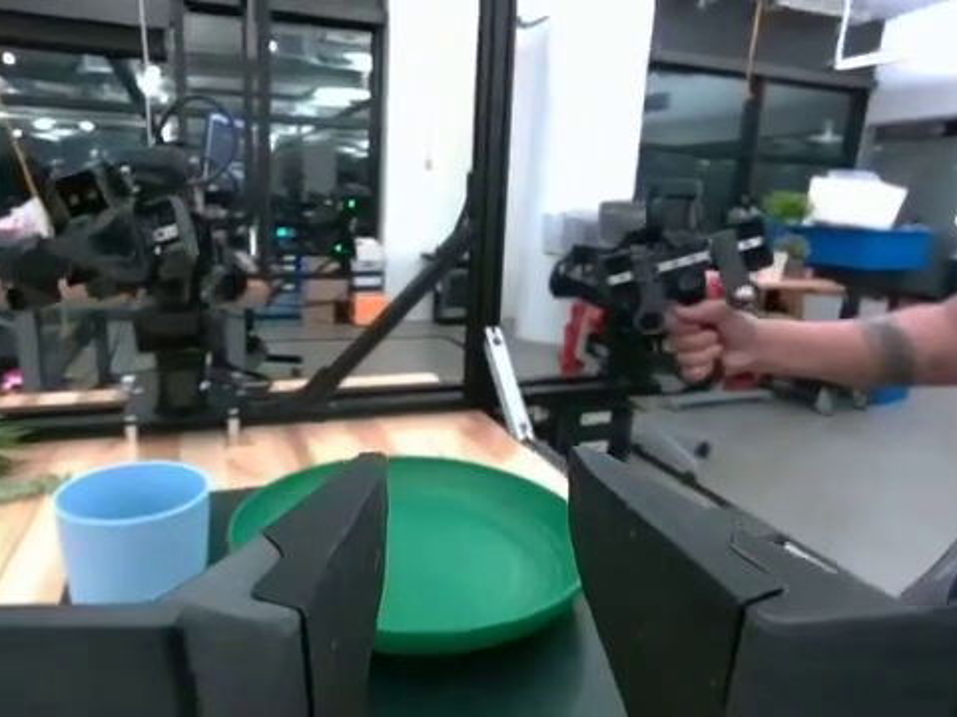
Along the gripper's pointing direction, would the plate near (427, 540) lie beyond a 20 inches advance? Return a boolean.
false

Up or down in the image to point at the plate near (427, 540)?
down

